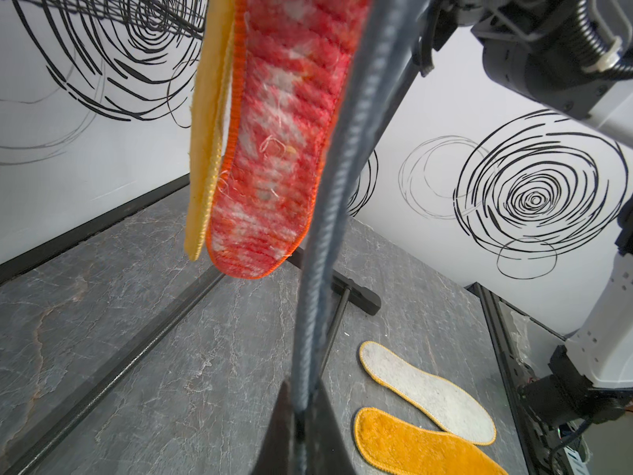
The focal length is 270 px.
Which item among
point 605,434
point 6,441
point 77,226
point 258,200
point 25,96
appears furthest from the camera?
point 605,434

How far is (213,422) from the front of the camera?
27.1 centimetres

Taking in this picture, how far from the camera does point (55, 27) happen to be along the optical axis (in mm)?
259

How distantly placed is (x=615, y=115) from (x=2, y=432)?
52.3cm

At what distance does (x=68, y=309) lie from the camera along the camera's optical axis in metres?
0.276

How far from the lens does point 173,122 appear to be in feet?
1.580

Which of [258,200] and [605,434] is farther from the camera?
[605,434]

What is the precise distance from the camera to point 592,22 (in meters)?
0.159

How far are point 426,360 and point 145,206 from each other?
1.771 ft

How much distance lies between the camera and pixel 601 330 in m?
0.373

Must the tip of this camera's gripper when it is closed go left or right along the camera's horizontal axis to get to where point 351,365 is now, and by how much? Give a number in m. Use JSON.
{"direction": "right", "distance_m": 0.056}

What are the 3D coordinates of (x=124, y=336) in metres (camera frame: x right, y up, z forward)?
(-0.217, -0.104, 0.285)

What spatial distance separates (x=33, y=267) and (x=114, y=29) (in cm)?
28.9

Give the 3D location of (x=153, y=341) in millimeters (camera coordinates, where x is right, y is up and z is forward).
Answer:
(-180, -107, 280)

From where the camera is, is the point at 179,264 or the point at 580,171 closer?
the point at 179,264

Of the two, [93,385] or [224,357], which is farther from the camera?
[224,357]

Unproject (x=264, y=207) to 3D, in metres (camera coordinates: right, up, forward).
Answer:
(-0.029, 0.015, 0.145)

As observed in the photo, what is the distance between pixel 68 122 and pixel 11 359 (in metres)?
0.253

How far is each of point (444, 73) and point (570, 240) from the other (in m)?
0.463

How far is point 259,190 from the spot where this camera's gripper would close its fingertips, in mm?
91

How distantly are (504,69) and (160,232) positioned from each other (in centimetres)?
44.1

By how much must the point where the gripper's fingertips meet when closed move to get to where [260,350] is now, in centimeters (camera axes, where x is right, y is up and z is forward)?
(-7.0, -8.9, 25.2)

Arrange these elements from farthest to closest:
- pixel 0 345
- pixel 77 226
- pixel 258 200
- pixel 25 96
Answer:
pixel 77 226 > pixel 25 96 > pixel 0 345 > pixel 258 200

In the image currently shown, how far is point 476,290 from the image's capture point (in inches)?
29.38

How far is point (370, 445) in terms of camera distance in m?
0.325

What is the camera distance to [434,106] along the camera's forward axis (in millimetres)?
597

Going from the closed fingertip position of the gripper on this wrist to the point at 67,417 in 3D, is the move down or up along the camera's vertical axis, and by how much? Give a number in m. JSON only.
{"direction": "down", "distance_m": 0.096}
